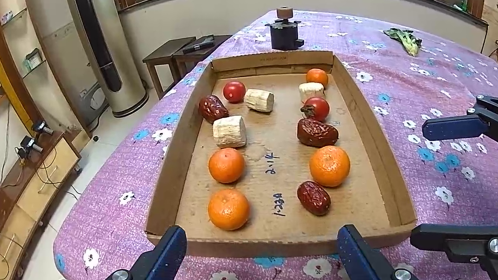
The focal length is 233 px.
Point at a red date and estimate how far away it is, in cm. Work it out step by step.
Pixel: (213, 109)
Edge pixels: (202, 116), (222, 102)
Apparent size = sqrt((222 - 202)^2 + (116 - 102)^2) = 24 px
True size: about 3.0 cm
Depth = focal length * true size / apparent size = 233 * 3.0 / 24 = 29.1 cm
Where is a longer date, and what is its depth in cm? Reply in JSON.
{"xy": [317, 132], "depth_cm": 22.8}
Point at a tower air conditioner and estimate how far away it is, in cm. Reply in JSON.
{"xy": [92, 24], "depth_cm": 111.1}
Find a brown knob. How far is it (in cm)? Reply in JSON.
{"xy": [284, 12], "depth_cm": 38.9}
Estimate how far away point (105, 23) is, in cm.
121.0
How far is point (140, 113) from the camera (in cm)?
172.4
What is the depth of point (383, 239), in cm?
14.3
